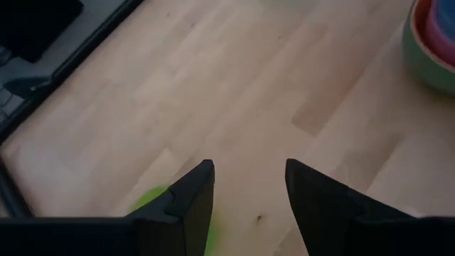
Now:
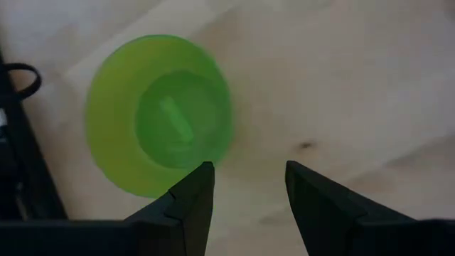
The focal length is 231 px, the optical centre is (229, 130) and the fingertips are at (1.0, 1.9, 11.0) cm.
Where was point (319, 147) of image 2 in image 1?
[267, 217]
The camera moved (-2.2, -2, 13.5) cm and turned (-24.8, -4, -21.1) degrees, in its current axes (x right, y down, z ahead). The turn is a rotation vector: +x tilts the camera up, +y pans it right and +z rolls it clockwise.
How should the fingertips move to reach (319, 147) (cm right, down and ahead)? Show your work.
In image 1: (267, 217)
Lens distortion: small
Without the rotation = (267, 217) rotated by (24.8, 4, 21.1) degrees = (266, 126)
Disparity in x = 266 - 319 = -53 px
Pixels from centre = 266 - 229 = 37 px
Depth = (focal length * move right - pixels from centre * move ahead) / disparity = (231 * (-2.2) - 37 * 13.5) / (-53) = (-508.2 - 499.5) / (-53) = -1007.7 / (-53) = 19.0 cm
Right of the camera = (x - centre x) * depth / focal length = (319 - 229) * 19.0 / 231 = 7.4 cm
Down from the camera = (y - centre y) * depth / focal length = (147 - 130) * 19.0 / 231 = 1.4 cm
From the fingertips = (right, down, depth) - fingertips = (7.4, 1.4, 19.0) - (1.0, 1.9, 11.0) = (6.4, -0.5, 8.0) cm
Between the fingers? no
